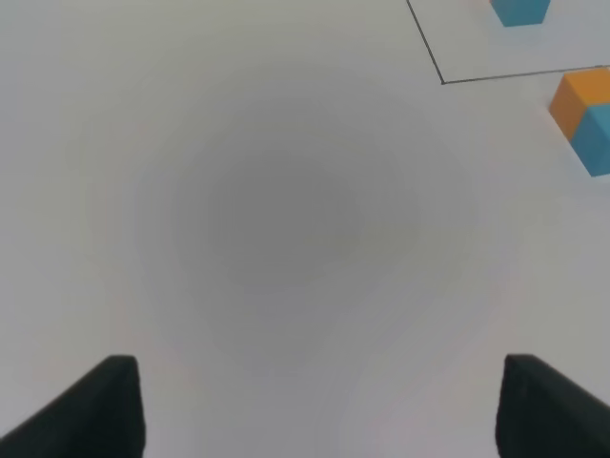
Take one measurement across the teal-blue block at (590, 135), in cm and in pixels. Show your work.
True span ≈ 5.2 cm
Edges: (590, 107), (590, 174)
Apparent span = 174 - 107 = 67 px
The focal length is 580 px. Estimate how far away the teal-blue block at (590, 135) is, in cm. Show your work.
Distance = focal length · true span / apparent span = 580 · 5.2 / 67 = 45.0 cm
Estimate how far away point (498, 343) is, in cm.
37.4
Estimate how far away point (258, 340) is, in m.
0.381
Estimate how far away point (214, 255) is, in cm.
42.1
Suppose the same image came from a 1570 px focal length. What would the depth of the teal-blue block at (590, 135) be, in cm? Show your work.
Distance = focal length · true span / apparent span = 1570 · 5.2 / 67 = 121.9 cm
